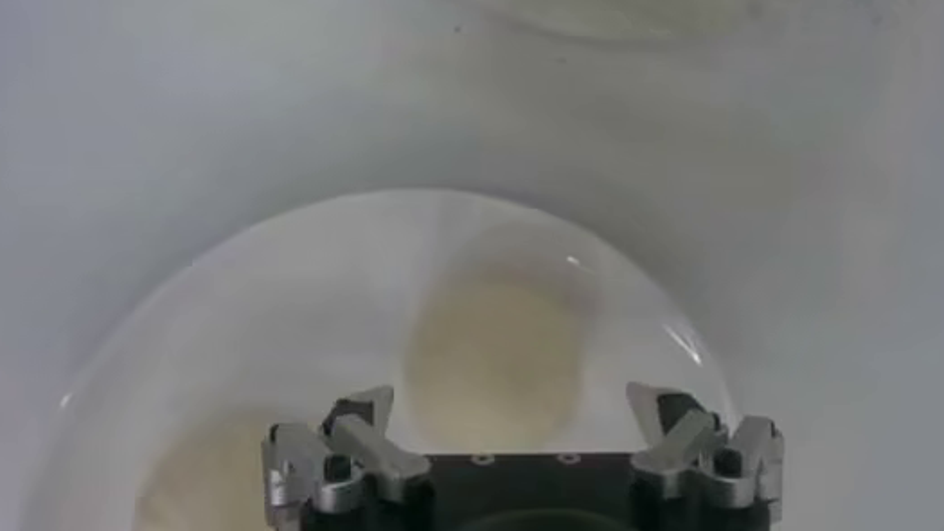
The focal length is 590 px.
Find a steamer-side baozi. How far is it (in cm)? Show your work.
Pixel: (497, 355)
Endpoints: (405, 357), (579, 370)
Size in pixels = sqrt((579 - 405)**2 + (370 - 357)**2) = 174 px
Real size ~ 8.2 cm
Distance = focal length * real size / size in pixels = 590 * 8.2 / 174 = 27.8 cm
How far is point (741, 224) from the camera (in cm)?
30.4
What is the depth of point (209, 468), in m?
0.25
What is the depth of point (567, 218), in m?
0.28
